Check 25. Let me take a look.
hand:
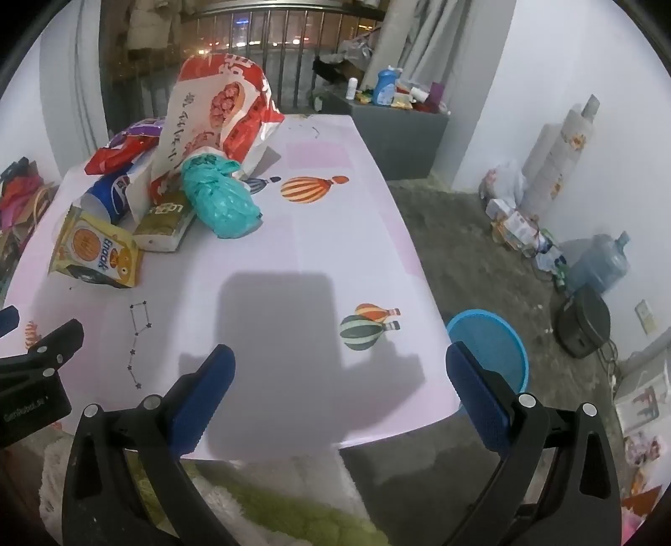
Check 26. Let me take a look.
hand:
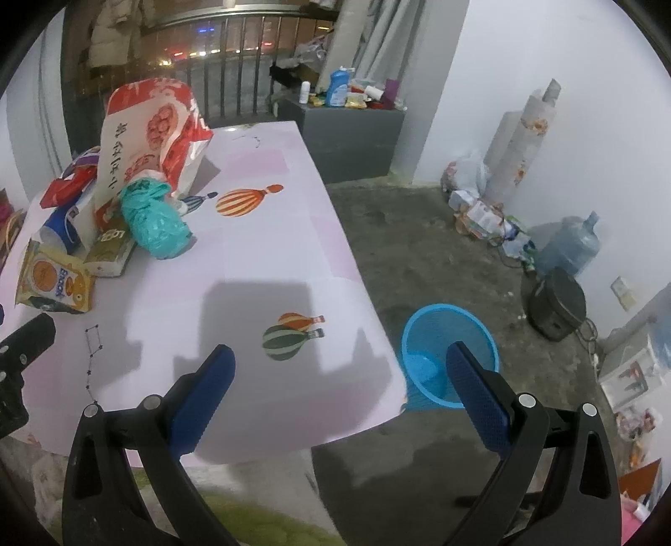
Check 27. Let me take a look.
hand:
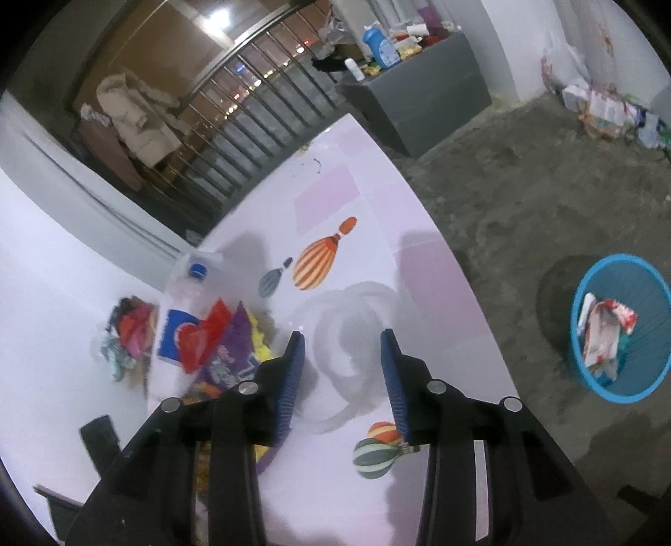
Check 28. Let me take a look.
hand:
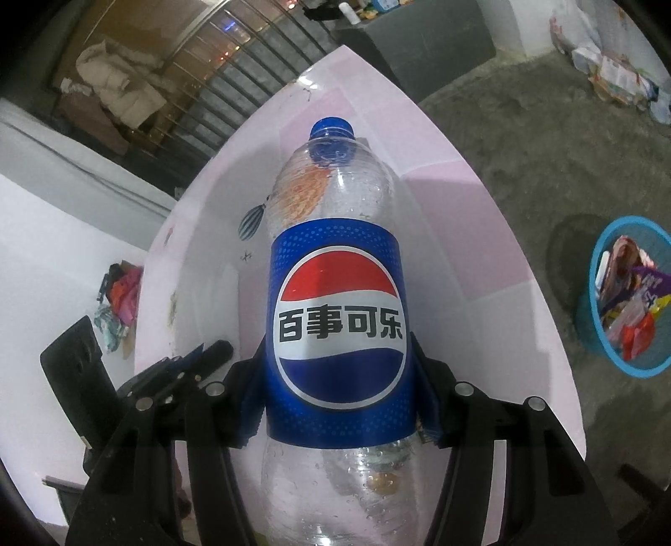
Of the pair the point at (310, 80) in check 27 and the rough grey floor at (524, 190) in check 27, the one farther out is the point at (310, 80) in check 27.
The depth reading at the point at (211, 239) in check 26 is 0.269m.
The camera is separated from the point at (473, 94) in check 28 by 0.753m.
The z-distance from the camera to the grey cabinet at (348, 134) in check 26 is 1.130m.
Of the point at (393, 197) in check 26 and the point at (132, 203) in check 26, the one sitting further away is the point at (393, 197) in check 26.
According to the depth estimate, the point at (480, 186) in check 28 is 0.168m from the camera.
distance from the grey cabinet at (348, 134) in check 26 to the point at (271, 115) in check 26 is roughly 1.482m
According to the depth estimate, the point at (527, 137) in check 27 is 0.734m from the camera.
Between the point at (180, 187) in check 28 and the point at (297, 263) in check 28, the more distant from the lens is the point at (180, 187) in check 28.
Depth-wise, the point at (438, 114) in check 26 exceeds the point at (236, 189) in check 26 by 0.784m.
